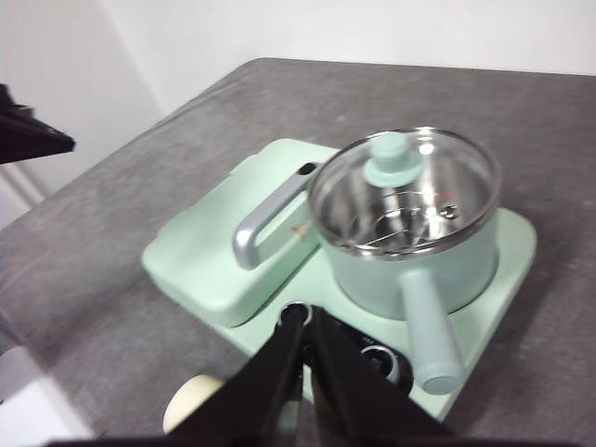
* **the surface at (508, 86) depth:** 67 centimeters
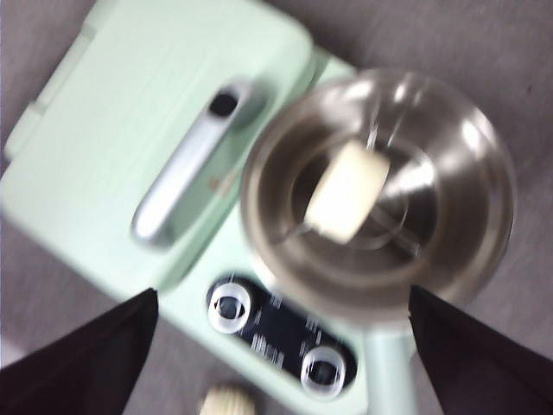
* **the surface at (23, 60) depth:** 40 centimeters
